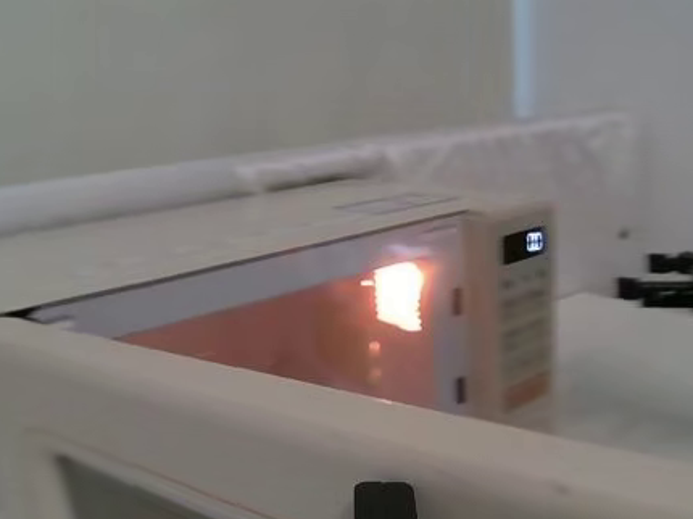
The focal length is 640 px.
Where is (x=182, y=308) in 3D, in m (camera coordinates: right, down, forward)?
(-0.090, 0.027, 0.352)

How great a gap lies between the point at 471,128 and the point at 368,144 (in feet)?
0.596

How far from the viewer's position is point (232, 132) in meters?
0.799

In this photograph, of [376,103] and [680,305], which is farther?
[376,103]

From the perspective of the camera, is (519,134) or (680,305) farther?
(519,134)

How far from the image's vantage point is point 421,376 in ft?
1.674

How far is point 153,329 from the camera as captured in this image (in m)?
0.348

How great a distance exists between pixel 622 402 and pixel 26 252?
1.970ft

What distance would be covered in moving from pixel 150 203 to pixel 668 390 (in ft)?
1.936

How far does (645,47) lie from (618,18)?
67 mm

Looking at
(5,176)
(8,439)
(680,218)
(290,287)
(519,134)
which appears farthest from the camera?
(680,218)

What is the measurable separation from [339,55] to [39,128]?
40.9cm

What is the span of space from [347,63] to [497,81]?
0.329 metres

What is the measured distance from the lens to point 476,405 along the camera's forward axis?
0.523 meters

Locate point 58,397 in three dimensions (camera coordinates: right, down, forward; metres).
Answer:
(-0.117, 0.056, 0.257)

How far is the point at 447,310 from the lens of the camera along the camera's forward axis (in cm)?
50.4

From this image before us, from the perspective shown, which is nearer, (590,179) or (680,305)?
(680,305)

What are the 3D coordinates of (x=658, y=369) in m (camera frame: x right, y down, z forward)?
(0.371, 0.132, 0.756)

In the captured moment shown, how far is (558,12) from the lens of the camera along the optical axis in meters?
1.094

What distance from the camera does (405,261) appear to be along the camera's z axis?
1.551ft

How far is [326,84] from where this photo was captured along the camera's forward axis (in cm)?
87.8

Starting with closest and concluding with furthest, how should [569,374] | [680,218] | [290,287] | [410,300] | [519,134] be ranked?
[290,287] → [410,300] → [569,374] → [519,134] → [680,218]

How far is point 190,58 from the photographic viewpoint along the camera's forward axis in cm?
75.2
